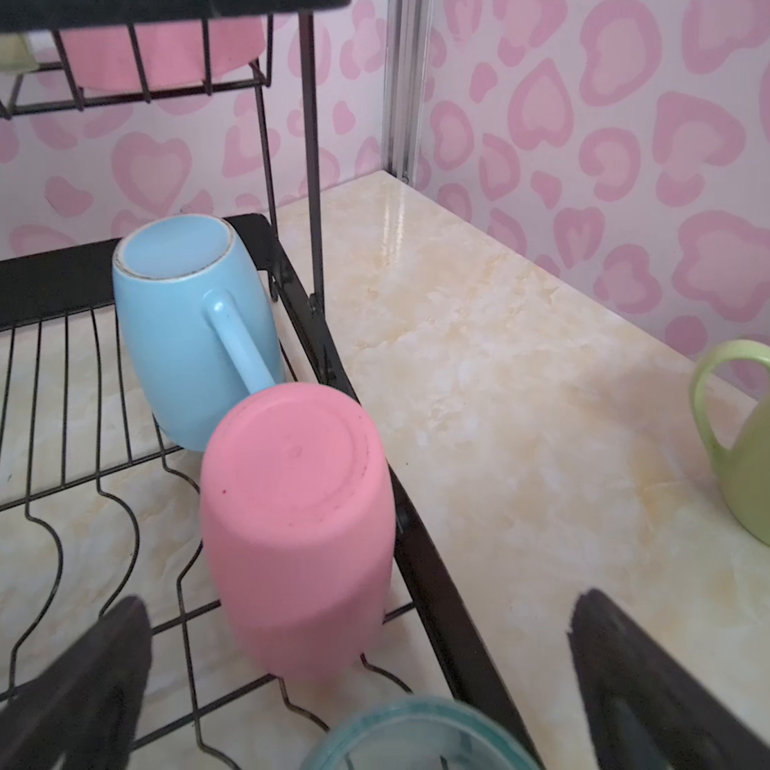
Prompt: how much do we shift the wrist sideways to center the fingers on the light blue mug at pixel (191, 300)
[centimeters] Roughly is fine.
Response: left by 8

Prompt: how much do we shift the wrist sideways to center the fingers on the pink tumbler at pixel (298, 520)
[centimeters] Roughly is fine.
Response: left by 2

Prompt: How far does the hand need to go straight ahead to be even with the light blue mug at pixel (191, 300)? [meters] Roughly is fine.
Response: 0.14

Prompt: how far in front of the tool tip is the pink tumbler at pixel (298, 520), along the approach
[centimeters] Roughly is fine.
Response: 4

